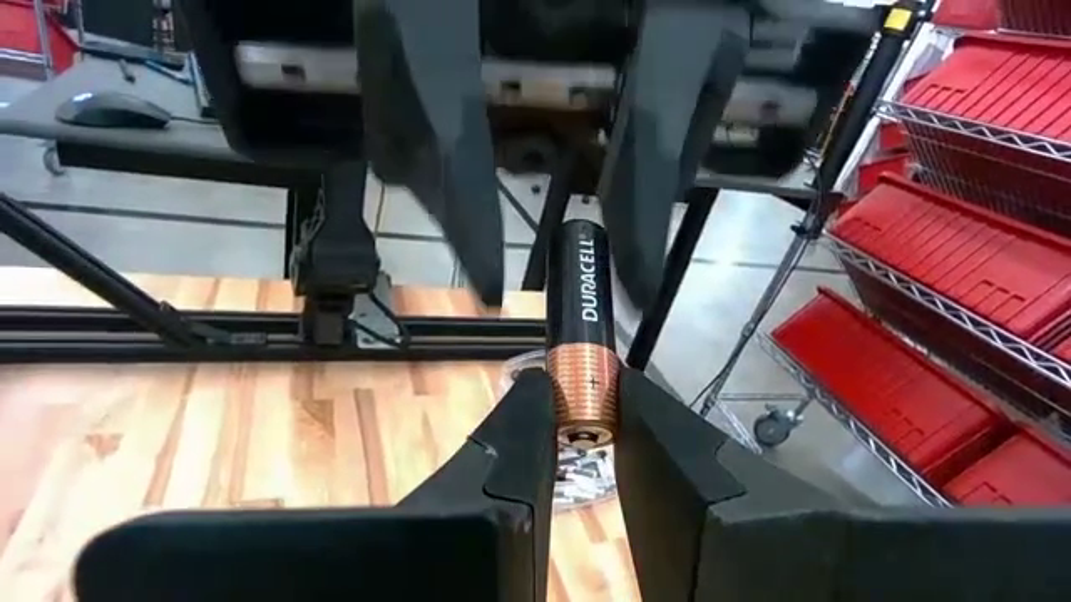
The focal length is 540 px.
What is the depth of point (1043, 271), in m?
1.074
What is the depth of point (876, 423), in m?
1.308
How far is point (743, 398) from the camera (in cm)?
192.3
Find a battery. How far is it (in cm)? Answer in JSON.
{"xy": [583, 326], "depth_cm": 10.4}
